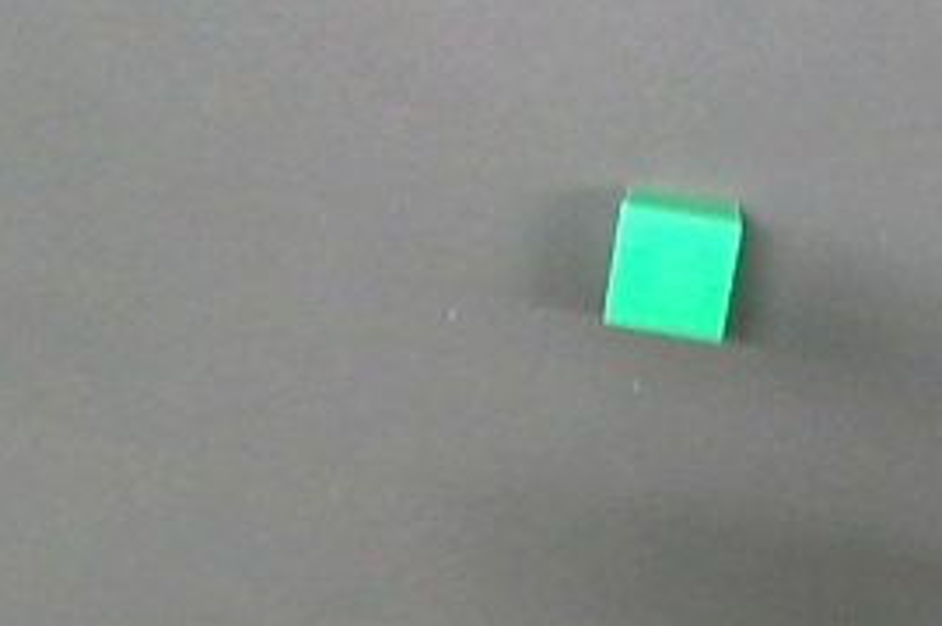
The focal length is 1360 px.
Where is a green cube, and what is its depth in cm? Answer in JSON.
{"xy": [670, 271], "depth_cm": 39.7}
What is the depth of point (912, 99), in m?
0.41
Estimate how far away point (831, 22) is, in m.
0.41
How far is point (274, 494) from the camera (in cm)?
45.1
